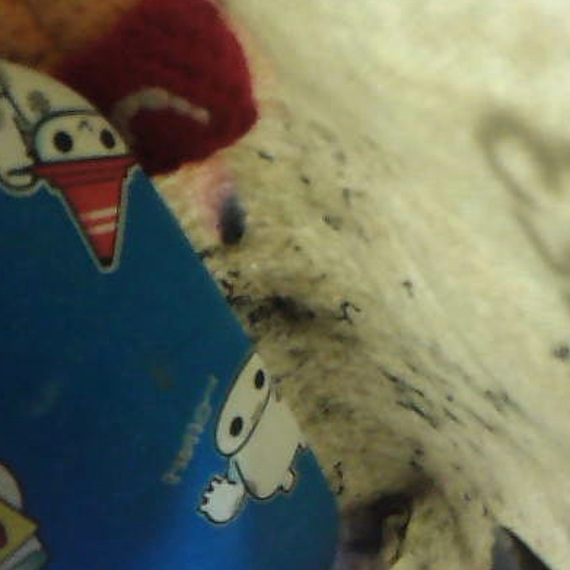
**Where does the case located at (37, 387) sit laterally compared with the fingertips?
A) left 1.1 in B) right 1.1 in**
A

**Quick check: fingertips to the case located at (37, 387), along the approach axis, how far?**
0.4 in.

**The case located at (37, 387): how far above or below the gripper axis, as the wrist camera sees it?**
Up 0.7 in.

